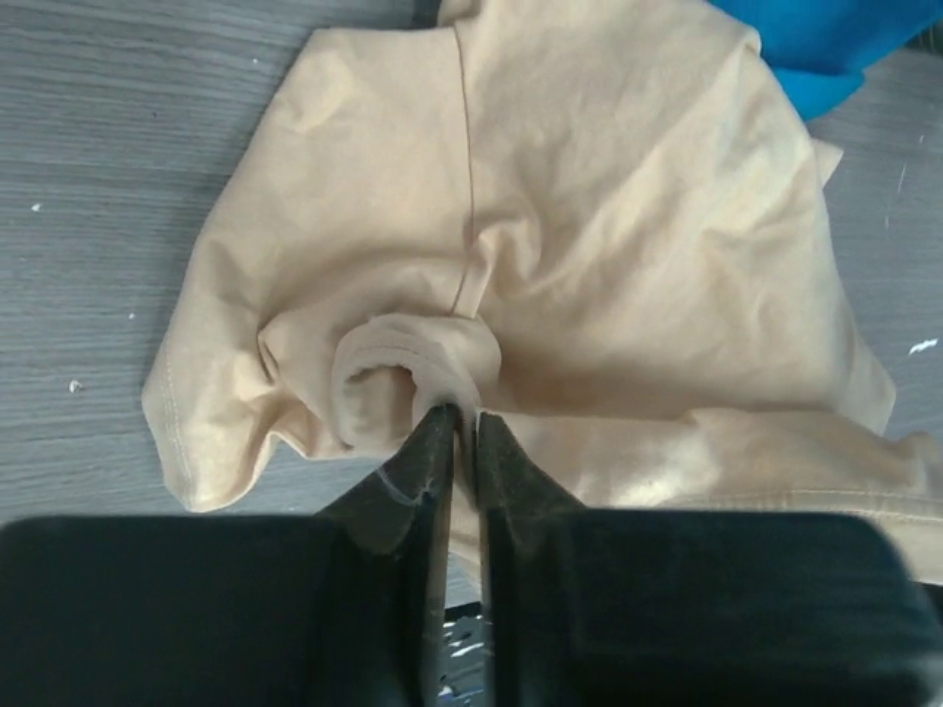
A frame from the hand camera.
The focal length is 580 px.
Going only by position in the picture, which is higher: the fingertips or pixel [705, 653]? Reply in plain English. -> The fingertips are higher in the picture.
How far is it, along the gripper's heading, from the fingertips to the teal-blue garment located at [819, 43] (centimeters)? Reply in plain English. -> 18.2 centimeters more.
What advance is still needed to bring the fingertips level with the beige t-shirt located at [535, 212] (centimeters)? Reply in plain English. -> Close to 9.4 centimeters.
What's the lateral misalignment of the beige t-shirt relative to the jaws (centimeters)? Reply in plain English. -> Approximately 2.5 centimeters right.
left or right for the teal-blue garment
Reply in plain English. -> Looks like right.
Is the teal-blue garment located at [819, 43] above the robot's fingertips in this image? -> Yes.
